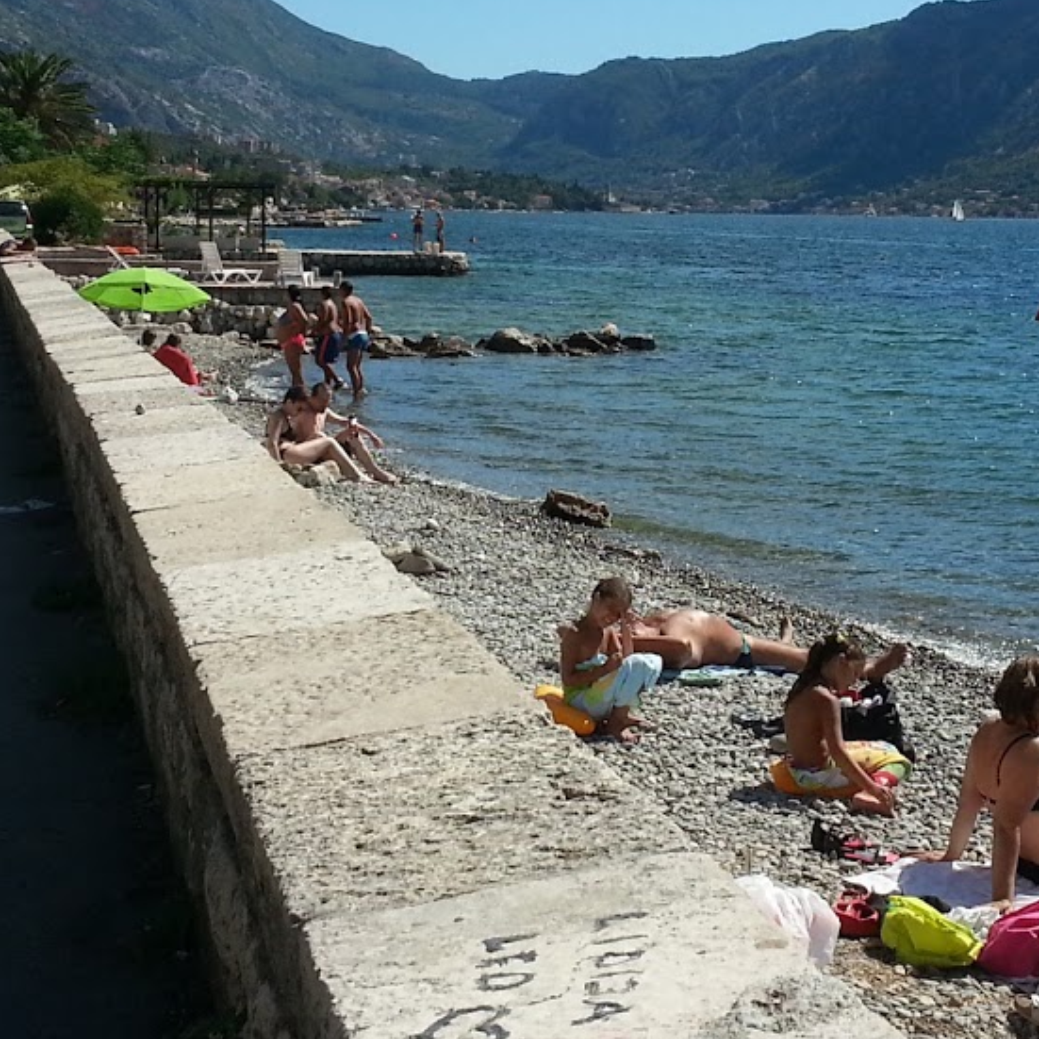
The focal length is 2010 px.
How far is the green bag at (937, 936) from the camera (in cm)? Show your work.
Edge pixels: (881, 920), (978, 955)
Real size: about 31.8 cm
Size in the image = sqrt((978 - 881)^2 + (955 - 920)^2) = 103 px
Distance = focal length * real size / size in the image = 2010 * 31.8 / 103 = 620.6 cm
